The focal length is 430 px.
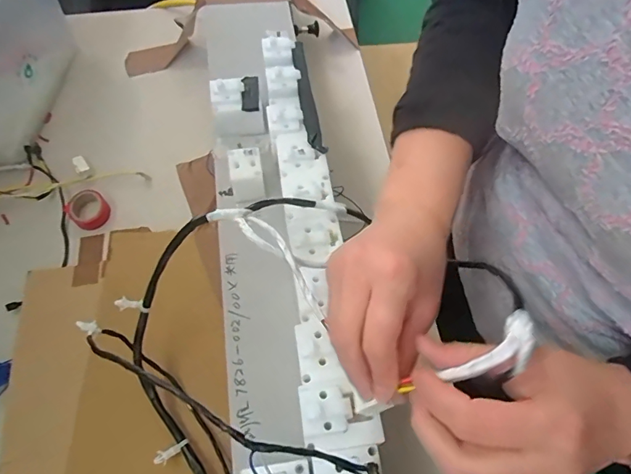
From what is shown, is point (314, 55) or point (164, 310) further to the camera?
point (314, 55)

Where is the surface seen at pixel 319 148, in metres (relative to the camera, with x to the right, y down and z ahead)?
(0.003, -0.084, 0.412)

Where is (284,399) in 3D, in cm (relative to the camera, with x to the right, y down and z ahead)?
(-2.5, 13.0, 34.8)

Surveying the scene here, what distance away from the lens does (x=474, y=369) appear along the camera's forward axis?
234 mm

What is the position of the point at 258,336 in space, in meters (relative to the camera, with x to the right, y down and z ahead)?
(-0.049, 0.084, 0.369)

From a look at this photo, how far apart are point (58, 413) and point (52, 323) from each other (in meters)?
0.090

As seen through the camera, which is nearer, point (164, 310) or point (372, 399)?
point (372, 399)

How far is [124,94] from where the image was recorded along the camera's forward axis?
608mm

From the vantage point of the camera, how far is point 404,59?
5.617ft

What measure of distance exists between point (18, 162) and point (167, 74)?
0.226m

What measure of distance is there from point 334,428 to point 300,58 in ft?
1.168

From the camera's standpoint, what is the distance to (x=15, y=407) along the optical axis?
1.312 ft

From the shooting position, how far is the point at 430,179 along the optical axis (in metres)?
0.299

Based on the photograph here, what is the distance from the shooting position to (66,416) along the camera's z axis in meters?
0.403

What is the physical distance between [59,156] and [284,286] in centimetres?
36.6

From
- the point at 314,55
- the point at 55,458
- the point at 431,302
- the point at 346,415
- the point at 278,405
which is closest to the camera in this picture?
the point at 431,302

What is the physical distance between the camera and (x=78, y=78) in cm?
60.6

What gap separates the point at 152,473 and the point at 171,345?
0.381ft

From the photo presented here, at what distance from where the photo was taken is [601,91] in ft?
0.653

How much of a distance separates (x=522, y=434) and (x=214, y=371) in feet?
0.973

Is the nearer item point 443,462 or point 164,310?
point 443,462

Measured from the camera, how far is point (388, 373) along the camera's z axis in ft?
0.829

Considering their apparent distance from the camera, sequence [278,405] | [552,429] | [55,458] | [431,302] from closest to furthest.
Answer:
[552,429]
[431,302]
[278,405]
[55,458]
